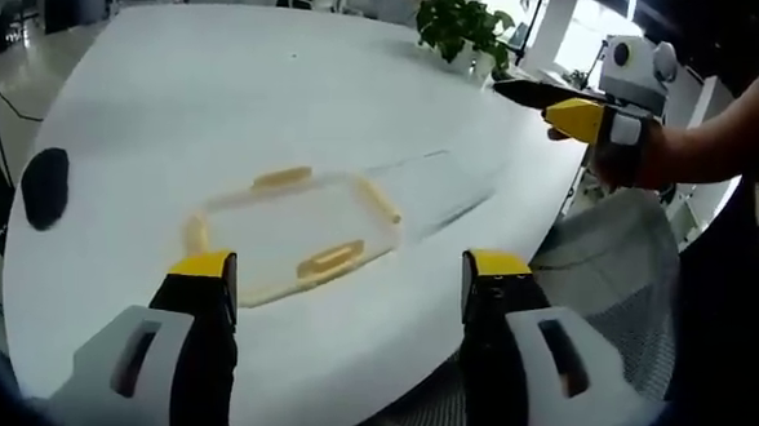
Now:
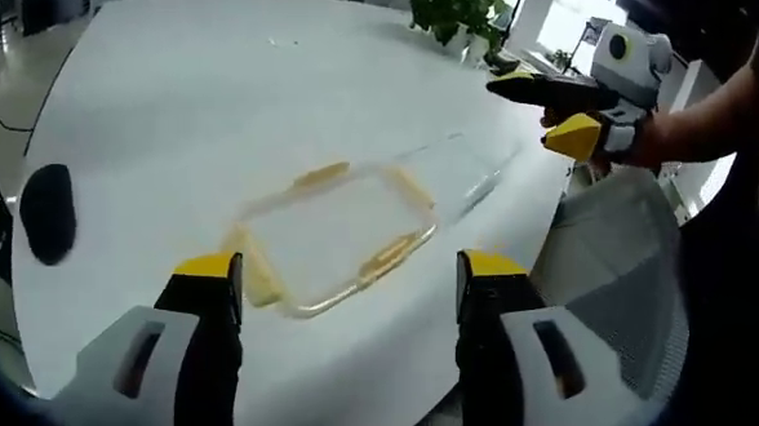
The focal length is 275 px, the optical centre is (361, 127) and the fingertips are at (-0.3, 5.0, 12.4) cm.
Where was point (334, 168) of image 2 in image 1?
[296, 172]
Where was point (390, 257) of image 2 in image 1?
[332, 262]
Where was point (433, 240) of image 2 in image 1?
[394, 253]
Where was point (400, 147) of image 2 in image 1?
[379, 161]
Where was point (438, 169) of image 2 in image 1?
[409, 185]
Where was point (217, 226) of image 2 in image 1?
[183, 216]
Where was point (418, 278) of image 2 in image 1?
[373, 289]
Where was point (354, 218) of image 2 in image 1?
[310, 223]
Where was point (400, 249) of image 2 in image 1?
[345, 256]
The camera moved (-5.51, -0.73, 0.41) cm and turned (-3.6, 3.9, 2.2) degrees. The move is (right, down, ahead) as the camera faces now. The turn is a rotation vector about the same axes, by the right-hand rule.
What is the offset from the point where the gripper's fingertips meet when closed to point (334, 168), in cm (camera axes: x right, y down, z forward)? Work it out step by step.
Match in image 1: (296, 172)
Lens distortion: small
Without the rotation = (296, 172) rotated by (3.6, -3.9, -2.2) degrees = (278, 158)
Parallax in x = 278 - 334 = -56 px
Pixels from centre = 278 - 361 = -83 px
Depth = (focal length * move right - pixels from centre * move ahead) / parallax = (275 * (-5.51) - (-83) * 0.41) / (-56) = (-1515.25 - (-34.03)) / (-56) = -1481.22 / (-56) = 26.5 cm
Right of the camera = (x - centre x) * depth / focal length = (334 - 361) * 26.5 / 275 = -2.6 cm
Down from the camera = (y - centre y) * depth / focal length = (168 - 127) * 26.5 / 275 = 4.0 cm
From the fingertips = (right, down, depth) - fingertips = (-2.6, 4.0, 26.5) - (-0.3, 5.0, 12.4) = (-2.3, -1.0, 14.1) cm
Would the fingertips close on that exact spot? no
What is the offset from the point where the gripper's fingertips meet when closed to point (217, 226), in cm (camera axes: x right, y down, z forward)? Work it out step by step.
Match in image 1: (183, 216)
Lens distortion: too large to triangulate
Depth ≈ 19.8 cm
Right of the camera ≈ -12.1 cm
Down from the camera ≈ 8.3 cm
From the fingertips = (right, down, depth) - fingertips = (-12.1, 8.3, 19.8) - (-0.3, 5.0, 12.4) = (-11.8, 3.3, 7.4) cm
Would the fingertips close on that exact spot? no
